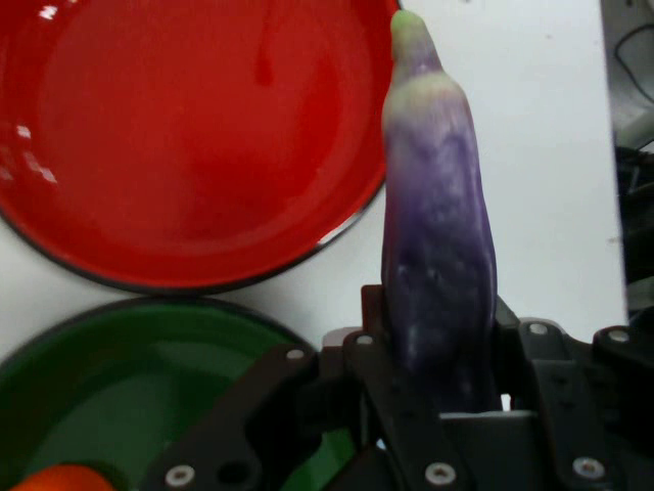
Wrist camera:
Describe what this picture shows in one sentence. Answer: A black gripper holds a purple eggplant above a white table with a red plate, a green plate and part of an orange object on the green plate.
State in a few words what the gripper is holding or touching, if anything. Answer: A purple eggplant
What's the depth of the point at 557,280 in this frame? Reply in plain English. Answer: About 35.4 centimeters from the camera.
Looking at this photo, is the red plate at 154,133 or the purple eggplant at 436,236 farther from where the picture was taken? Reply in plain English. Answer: That's the red plate.
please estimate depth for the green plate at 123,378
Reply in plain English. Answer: Maybe 32.1 centimeters.
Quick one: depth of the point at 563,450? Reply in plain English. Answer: 9.7 centimeters, roughly.
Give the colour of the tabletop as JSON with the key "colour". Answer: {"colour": "white"}
